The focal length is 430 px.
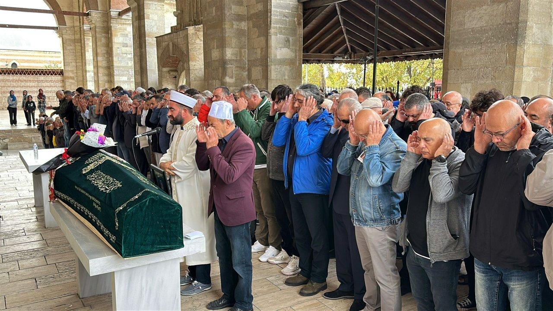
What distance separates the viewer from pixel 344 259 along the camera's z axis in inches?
148

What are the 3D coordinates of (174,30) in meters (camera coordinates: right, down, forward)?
(-3.22, -3.96, 13.55)

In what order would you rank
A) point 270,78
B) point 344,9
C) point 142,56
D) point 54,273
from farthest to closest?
1. point 142,56
2. point 344,9
3. point 270,78
4. point 54,273

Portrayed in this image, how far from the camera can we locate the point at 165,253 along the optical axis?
2.81 m

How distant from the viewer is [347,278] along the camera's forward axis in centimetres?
377

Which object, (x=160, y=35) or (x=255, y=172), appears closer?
(x=255, y=172)

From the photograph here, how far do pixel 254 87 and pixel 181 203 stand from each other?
1.78 meters

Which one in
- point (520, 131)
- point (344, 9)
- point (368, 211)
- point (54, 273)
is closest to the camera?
point (520, 131)

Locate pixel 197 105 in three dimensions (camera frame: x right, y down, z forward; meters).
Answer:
(-0.83, -0.53, 4.47)

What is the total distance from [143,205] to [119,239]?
0.80ft

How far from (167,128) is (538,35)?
16.6ft

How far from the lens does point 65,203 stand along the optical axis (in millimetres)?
3596

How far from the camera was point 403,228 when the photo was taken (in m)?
2.99

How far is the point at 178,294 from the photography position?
117 inches

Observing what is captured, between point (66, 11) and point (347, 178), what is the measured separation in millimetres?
28837

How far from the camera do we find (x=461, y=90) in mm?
6004

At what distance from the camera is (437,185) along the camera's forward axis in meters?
2.55

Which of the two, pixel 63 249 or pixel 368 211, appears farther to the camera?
pixel 63 249

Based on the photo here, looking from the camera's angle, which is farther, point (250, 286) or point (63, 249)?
point (63, 249)

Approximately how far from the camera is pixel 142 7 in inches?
584

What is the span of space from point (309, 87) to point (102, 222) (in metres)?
2.12

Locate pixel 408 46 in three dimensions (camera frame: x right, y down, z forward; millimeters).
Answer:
(4135, -3431, 13406)

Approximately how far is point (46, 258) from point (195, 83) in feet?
26.2
